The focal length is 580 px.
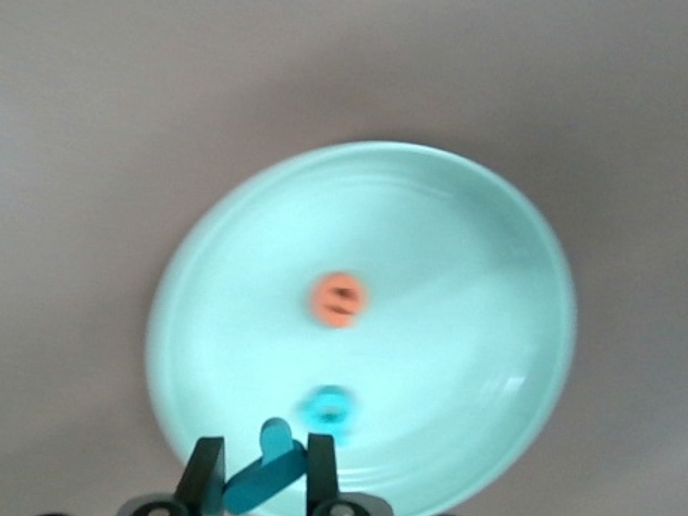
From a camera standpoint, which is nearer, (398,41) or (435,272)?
(398,41)

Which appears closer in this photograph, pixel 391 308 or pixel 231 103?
pixel 231 103

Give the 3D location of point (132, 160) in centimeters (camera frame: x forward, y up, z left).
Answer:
(24.9, 4.3, 9.3)

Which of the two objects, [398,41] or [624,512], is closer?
[398,41]

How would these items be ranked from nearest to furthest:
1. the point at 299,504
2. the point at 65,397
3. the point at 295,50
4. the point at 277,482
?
the point at 277,482
the point at 295,50
the point at 65,397
the point at 299,504

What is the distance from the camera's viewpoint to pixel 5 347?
0.259m

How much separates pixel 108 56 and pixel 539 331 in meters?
0.238

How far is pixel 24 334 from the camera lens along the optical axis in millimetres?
259

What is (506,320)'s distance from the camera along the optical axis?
297 mm

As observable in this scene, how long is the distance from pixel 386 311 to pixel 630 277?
0.135 m

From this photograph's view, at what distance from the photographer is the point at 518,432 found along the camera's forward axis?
305 millimetres

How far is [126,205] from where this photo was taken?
254 mm

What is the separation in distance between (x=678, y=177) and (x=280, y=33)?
21.3 cm

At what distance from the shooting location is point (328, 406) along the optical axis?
0.297 metres

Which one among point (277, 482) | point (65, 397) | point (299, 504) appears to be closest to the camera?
point (277, 482)

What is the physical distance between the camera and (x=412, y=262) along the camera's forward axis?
283mm

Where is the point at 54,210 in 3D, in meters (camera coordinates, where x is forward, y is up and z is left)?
(0.248, 0.021, 0.128)

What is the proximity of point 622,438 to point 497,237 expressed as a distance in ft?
0.522

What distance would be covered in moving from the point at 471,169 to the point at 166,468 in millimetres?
211

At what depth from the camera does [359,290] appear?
0.920ft

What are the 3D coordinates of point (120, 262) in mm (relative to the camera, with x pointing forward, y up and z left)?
(260, -2, 103)

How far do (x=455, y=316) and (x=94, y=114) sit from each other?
0.194m

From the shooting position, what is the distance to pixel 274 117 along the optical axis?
0.257 metres
